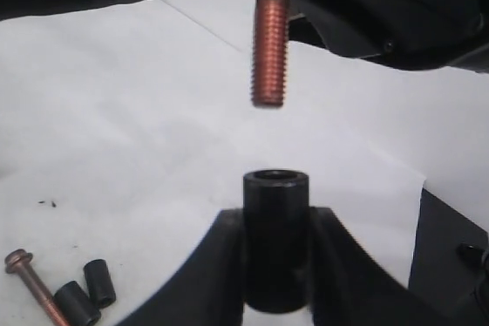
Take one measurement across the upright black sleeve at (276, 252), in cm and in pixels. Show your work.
Real size: about 3.7 cm
Edge pixels: (276, 169), (276, 313)
Size in the image = 313 - 169 = 144 px
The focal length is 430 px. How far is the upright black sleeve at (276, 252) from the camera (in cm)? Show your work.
Depth = focal length * real size / size in the image = 430 * 3.7 / 144 = 11.0 cm
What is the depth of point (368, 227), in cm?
54.9
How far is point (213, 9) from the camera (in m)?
0.770
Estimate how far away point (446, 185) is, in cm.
69.1
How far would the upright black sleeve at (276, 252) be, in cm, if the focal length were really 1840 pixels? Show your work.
Depth = focal length * real size / size in the image = 1840 * 3.7 / 144 = 47.3 cm
